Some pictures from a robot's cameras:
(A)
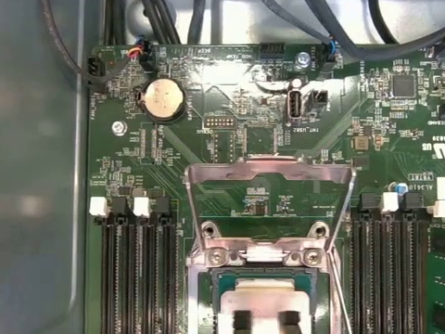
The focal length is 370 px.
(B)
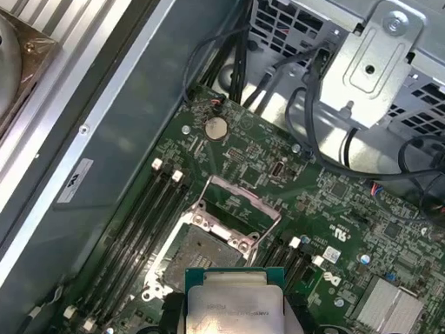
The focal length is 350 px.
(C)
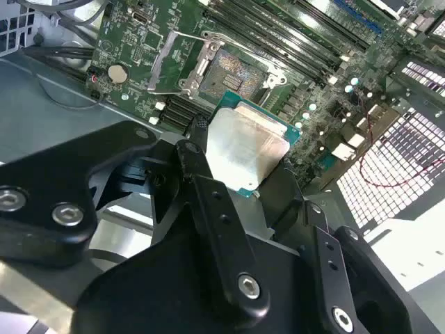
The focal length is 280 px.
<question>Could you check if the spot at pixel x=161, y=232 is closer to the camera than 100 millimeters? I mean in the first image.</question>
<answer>no</answer>
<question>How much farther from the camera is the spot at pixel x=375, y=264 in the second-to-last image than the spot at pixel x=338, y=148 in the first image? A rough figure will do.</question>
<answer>120 millimeters</answer>
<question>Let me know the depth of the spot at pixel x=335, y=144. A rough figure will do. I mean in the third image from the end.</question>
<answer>184 millimeters</answer>
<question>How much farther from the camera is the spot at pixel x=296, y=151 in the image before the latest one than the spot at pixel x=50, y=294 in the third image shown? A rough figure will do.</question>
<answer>259 millimeters</answer>
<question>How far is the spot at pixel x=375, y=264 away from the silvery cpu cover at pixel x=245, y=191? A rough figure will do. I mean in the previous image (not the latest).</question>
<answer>134 millimeters</answer>
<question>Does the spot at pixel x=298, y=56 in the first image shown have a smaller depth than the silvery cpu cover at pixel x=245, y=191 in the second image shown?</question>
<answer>yes</answer>
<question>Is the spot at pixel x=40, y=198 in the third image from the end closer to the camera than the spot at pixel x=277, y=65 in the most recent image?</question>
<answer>yes</answer>
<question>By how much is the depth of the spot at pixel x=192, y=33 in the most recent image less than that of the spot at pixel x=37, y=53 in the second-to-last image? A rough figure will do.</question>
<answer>61 millimeters</answer>
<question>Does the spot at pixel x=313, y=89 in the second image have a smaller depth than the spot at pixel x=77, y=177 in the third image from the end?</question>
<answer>no</answer>
